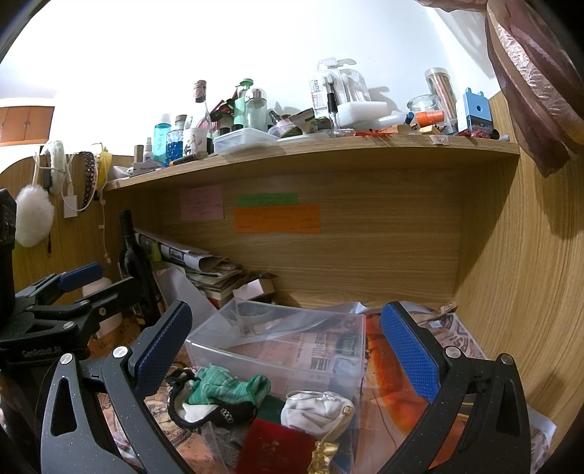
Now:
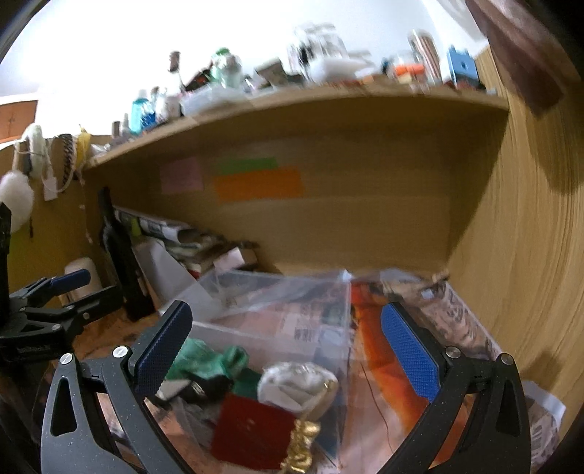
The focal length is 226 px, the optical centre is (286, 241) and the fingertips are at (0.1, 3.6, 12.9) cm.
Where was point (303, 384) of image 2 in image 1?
[323, 410]
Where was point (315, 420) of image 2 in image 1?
[332, 441]
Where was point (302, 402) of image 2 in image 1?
[323, 426]
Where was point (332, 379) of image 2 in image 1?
[349, 405]
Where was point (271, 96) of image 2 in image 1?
[301, 142]
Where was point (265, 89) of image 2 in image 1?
[295, 135]
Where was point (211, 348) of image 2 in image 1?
[235, 375]
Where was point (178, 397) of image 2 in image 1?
[208, 422]
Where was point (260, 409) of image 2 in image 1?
[284, 432]
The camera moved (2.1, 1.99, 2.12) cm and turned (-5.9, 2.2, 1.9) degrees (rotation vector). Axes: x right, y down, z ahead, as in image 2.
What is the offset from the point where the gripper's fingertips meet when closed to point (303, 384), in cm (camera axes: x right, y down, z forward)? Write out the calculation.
Same point in image 1: (323, 410)
Lens distortion: too large to triangulate
Depth by eye: about 19.1 cm
Right of the camera: about 1.7 cm
Down from the camera: about 14.3 cm
Offset = (right, down, depth) - fingertips = (1.7, 14.3, 19.1) - (0.1, 3.6, 12.9) = (1.6, 10.7, 6.2) cm
Would closing now pinch that exact spot? no
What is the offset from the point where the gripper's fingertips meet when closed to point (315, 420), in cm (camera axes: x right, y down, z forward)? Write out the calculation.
Same point in image 1: (332, 441)
Lens distortion: too large to triangulate
Depth by eye: about 16.4 cm
Right of the camera: about 2.7 cm
Down from the camera: about 17.2 cm
Offset = (right, down, depth) - fingertips = (2.7, 17.2, 16.4) - (0.1, 3.6, 12.9) = (2.6, 13.6, 3.5) cm
Would closing now pinch that exact spot? no
